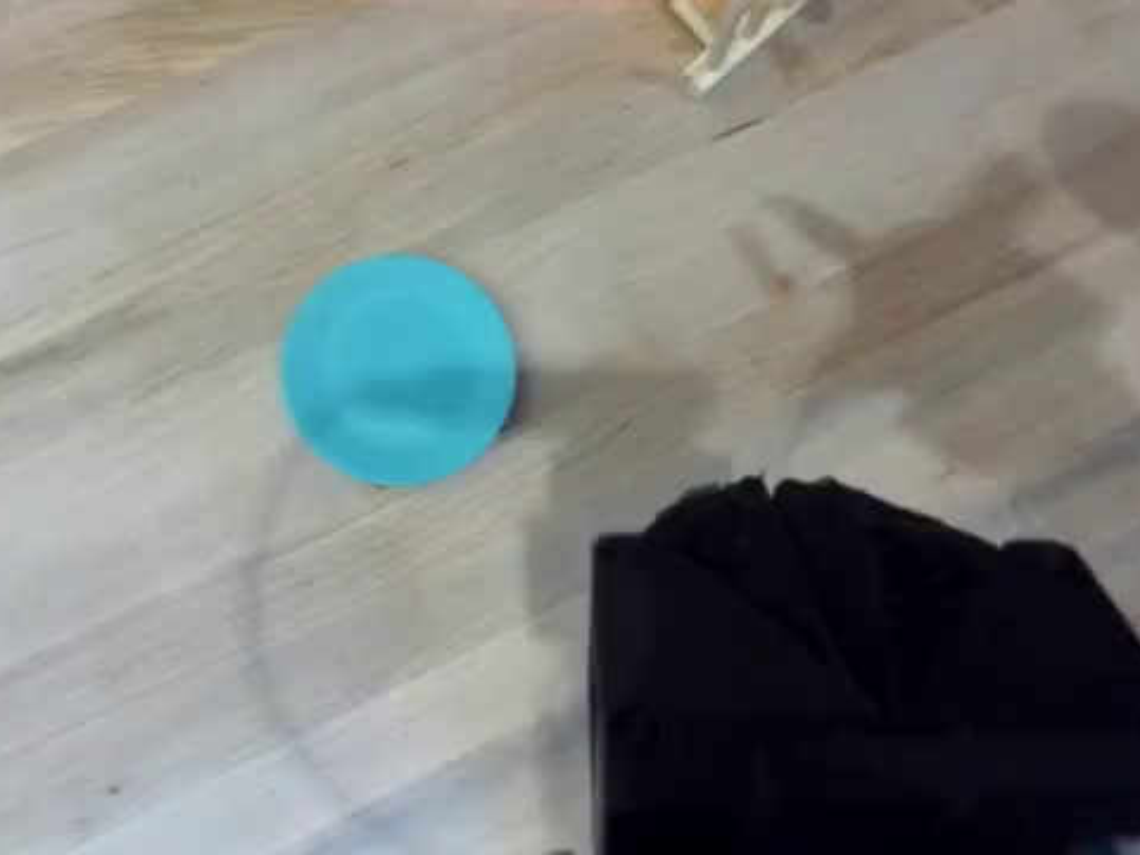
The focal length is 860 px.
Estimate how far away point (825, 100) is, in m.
0.46
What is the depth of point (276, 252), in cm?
43.2
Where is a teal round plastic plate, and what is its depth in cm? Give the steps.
Pixel: (397, 366)
Opposite edges: (281, 369), (514, 369)
Apparent size = 514 − 281 = 233 px
True size ≈ 11.4 cm
Depth = focal length × true size / apparent size = 860 × 11.4 / 233 = 42.1 cm
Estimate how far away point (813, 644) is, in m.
0.14
